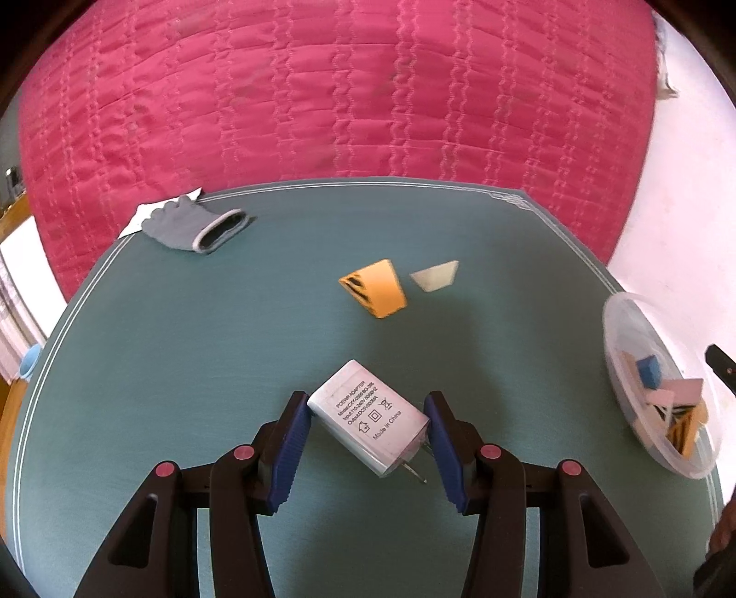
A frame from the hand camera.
[request] Say the depth of the point at (148, 442).
[A] 23.3 centimeters
[B] 7.7 centimeters
[C] 13.4 centimeters
[reply] C
[request] How much farther from the viewer is the point at (500, 265) than the point at (468, 395)?
[A] 19.7 centimeters
[B] 11.0 centimeters
[C] 6.1 centimeters
[reply] B
[request] Is the point at (529, 221) more remote from the camera than the point at (209, 236)?
[A] Yes
[B] No
[reply] A
